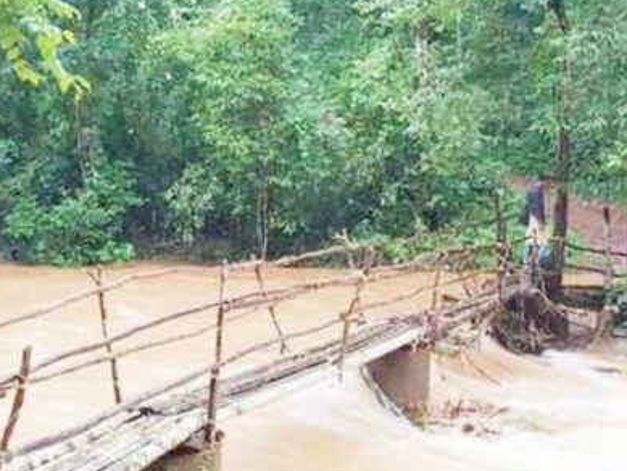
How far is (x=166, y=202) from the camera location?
17.5 m

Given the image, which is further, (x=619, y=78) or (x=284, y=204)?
(x=284, y=204)

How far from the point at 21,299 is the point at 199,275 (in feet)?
10.2

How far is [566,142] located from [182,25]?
707cm

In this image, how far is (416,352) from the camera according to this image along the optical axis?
861cm

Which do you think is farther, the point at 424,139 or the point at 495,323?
the point at 424,139

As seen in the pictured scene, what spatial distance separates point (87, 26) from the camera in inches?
660

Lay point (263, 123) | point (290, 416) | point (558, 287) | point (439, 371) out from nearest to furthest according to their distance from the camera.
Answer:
point (290, 416) < point (439, 371) < point (558, 287) < point (263, 123)

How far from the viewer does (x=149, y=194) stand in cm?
1791

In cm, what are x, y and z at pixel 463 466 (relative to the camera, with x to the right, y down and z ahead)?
(105, 163, 746)

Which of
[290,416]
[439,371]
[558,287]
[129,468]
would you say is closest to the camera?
[129,468]

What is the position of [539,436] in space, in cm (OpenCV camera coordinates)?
(181, 161, 855)

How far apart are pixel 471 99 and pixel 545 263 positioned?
2138 mm

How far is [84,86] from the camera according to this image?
3845mm

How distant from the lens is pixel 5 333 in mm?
11339

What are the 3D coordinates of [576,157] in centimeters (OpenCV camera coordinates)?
(325, -97, 1310)

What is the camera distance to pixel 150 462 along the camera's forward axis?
192 inches

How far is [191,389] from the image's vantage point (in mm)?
6062

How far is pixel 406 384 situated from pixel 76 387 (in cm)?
279

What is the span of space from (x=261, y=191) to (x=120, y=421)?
37.5 feet

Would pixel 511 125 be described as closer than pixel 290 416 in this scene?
No

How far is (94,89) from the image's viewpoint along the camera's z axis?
16880 mm

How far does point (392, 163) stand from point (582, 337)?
4.92 m
